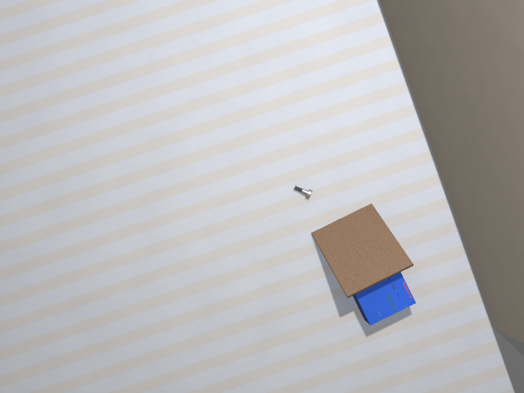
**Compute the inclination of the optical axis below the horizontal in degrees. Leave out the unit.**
88

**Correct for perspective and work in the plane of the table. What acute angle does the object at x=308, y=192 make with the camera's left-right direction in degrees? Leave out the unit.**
25

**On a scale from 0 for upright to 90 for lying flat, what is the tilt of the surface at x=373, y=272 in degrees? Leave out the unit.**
54

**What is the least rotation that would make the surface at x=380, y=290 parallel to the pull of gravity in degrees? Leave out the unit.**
90

